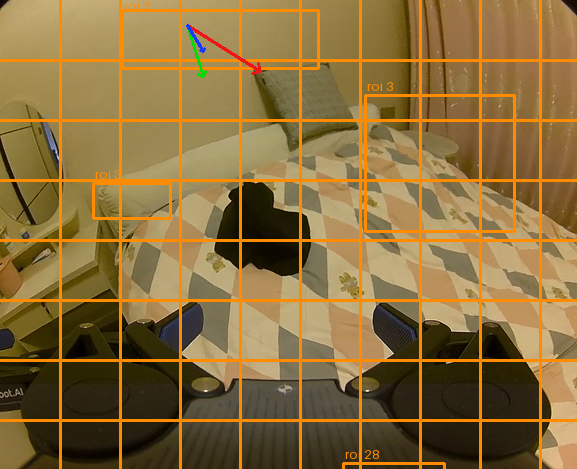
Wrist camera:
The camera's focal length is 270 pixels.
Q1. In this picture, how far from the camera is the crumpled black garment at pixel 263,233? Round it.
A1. 64 cm

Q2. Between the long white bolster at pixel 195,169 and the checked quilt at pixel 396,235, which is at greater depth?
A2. the long white bolster

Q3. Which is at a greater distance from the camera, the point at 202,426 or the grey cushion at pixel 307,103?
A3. the grey cushion at pixel 307,103

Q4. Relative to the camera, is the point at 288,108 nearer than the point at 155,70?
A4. no

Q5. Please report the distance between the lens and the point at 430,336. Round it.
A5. 8 cm

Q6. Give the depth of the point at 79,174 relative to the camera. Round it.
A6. 86 cm

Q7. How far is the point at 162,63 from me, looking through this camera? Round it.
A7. 85 cm

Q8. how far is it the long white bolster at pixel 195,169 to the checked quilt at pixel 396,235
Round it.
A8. 79 cm

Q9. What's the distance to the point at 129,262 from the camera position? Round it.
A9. 78 cm

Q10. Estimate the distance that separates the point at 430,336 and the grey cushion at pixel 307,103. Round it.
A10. 124 cm

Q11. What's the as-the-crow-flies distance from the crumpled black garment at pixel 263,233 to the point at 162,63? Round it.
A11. 89 cm

